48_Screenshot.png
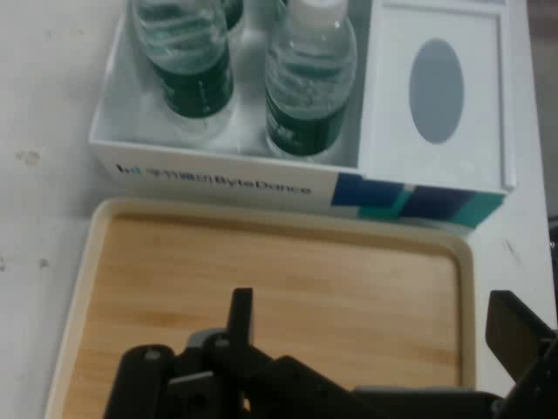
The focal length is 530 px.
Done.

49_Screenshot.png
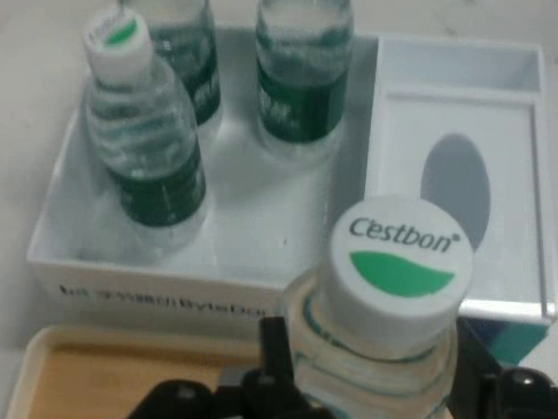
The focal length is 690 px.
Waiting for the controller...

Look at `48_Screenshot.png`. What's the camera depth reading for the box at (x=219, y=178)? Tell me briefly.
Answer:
Looks like 404 mm.
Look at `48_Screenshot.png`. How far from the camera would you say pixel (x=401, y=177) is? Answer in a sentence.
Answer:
I'd estimate 371 mm.
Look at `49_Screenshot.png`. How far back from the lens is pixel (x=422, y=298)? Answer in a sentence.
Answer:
The camera is 140 mm from pixel (x=422, y=298).
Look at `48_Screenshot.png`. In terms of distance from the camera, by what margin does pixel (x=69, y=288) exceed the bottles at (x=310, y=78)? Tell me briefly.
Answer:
By about 92 mm.
